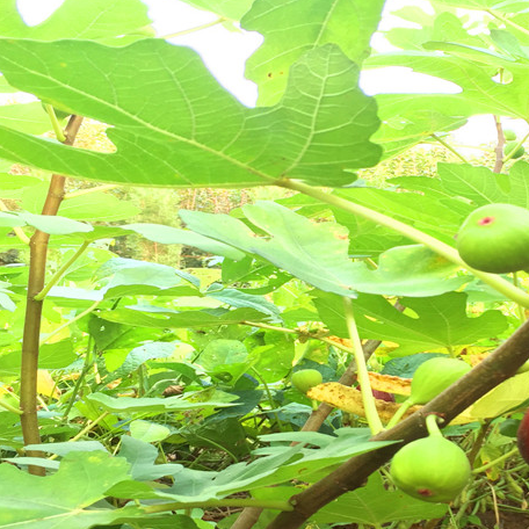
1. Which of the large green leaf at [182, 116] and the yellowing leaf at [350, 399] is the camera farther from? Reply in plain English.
Comparing the large green leaf at [182, 116] with the yellowing leaf at [350, 399], the object at greater depth is the yellowing leaf.
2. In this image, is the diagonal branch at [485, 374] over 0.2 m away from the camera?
Yes.
